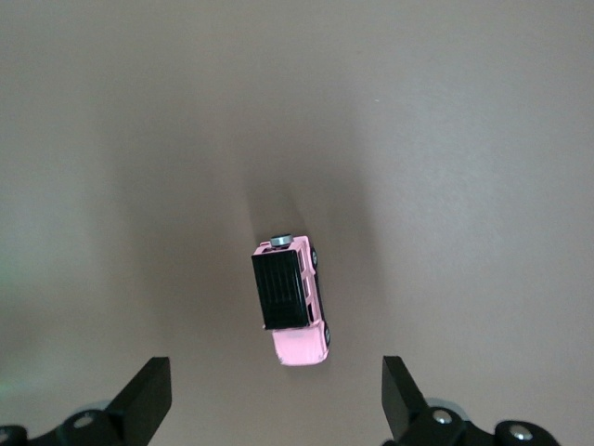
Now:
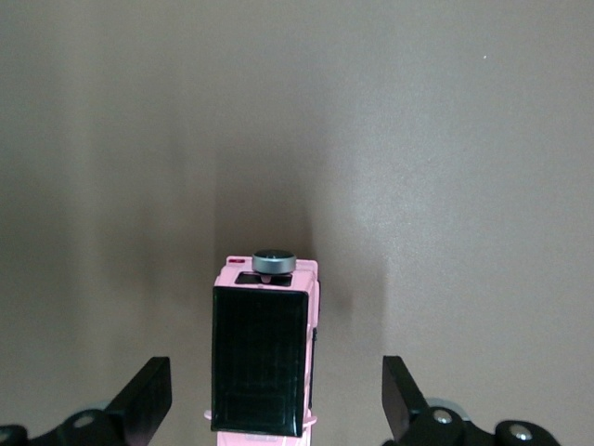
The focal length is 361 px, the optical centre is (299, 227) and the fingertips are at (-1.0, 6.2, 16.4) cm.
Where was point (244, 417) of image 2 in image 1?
[280, 319]
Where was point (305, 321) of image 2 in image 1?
[298, 264]
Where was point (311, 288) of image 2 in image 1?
[300, 248]
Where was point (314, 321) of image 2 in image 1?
[309, 267]
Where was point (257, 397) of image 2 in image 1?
[283, 307]
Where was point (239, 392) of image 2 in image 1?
[274, 306]
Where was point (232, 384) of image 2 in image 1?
[269, 302]
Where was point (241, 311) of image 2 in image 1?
[266, 265]
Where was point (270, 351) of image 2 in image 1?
[284, 283]
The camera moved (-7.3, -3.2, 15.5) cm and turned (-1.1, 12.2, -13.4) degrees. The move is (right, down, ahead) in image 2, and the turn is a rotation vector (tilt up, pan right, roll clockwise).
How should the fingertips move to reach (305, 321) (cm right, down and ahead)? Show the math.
Match in image 1: (298, 264)
Lens distortion: small
Corrected for the turn = (298, 264) rotated by (1.1, -12.2, 13.4) degrees = (213, 248)
Parallax in x = 213 - 305 = -92 px
Pixels from centre = 213 - 299 = -86 px
Depth = (focal length × move right - pixels from centre × move ahead) / parallax = (361 × (-7.3) - (-86) × 15.5) / (-92) = (-2635.3 - (-1333)) / (-92) = -1302.3 / (-92) = 14.2 cm
Right of the camera = (x - centre x) × depth / focal length = (305 - 299) × 14.2 / 361 = 0.2 cm
Down from the camera = (y - centre y) × depth / focal length = (321 - 227) × 14.2 / 361 = 3.7 cm
From the fingertips = (right, down, depth) - fingertips = (0.2, 3.7, 14.2) - (-1.0, 6.2, 16.4) = (1.2, -2.5, -2.2) cm
Between the fingers? no
